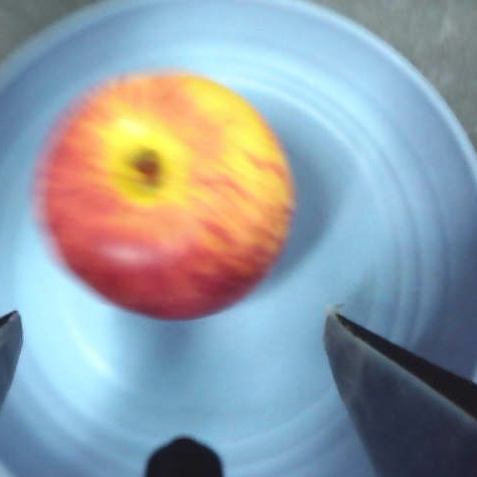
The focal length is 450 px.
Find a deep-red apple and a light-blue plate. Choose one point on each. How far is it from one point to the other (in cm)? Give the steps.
Deep-red apple: pixel (165, 194), depth ≈ 10.6 cm
Light-blue plate: pixel (379, 149), depth ≈ 17.1 cm
Offset in the image plane ≈ 8.3 cm
Depth offset = 17.1 − 10.6 = 6.5 cm
Total distance = √(offset in the image plane² + depth offset²) = √(8.3² + 6.5²) = 10.5 cm
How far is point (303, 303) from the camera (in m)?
0.17
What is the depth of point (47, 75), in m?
0.19
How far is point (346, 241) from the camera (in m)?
0.17
